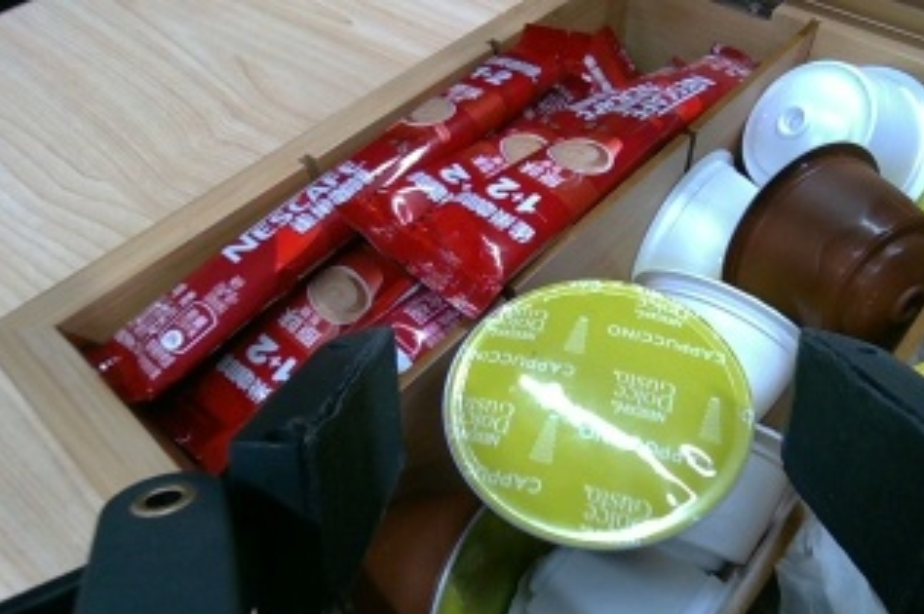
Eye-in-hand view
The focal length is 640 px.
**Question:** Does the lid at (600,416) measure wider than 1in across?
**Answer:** Yes

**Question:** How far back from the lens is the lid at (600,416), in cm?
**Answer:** Around 11cm.

